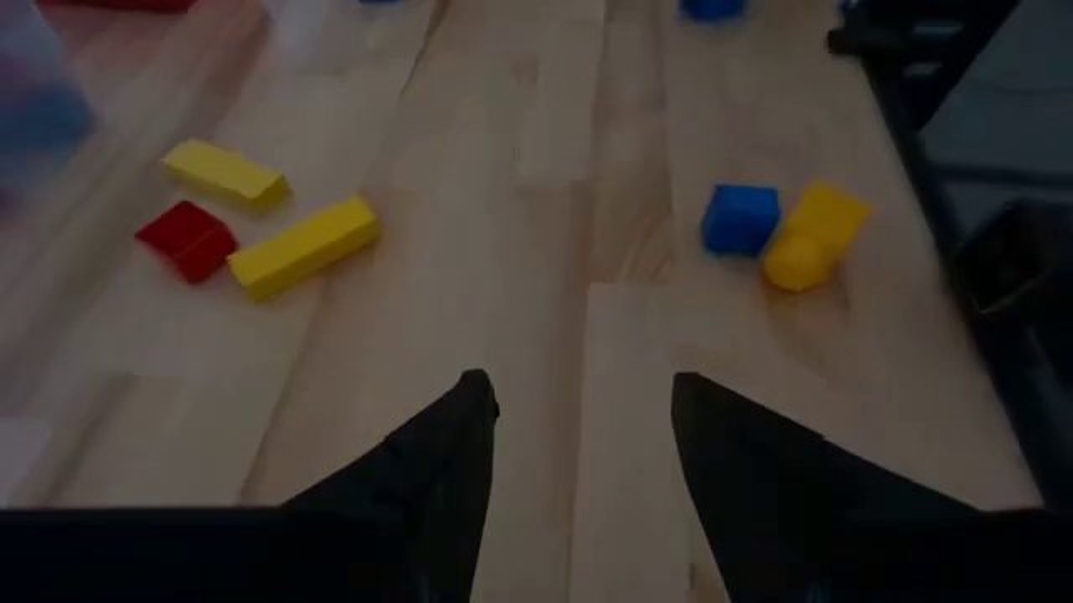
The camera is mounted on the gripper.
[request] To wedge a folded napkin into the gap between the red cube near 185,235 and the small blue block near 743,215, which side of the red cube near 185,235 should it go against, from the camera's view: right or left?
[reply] right
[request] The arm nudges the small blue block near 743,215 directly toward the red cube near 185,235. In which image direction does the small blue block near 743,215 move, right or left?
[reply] left
